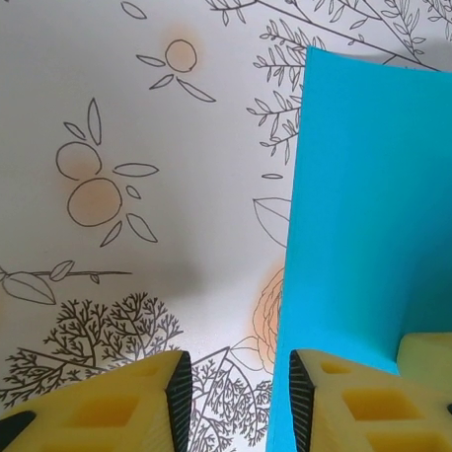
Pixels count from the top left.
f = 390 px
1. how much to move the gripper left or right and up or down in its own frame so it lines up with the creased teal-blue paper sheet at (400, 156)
Right: 5.7 cm, up: 3.4 cm.
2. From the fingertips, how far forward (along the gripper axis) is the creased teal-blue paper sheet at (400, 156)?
Around 6.5 cm.
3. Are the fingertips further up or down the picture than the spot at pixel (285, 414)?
Up.
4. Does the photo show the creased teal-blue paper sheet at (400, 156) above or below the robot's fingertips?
Above.
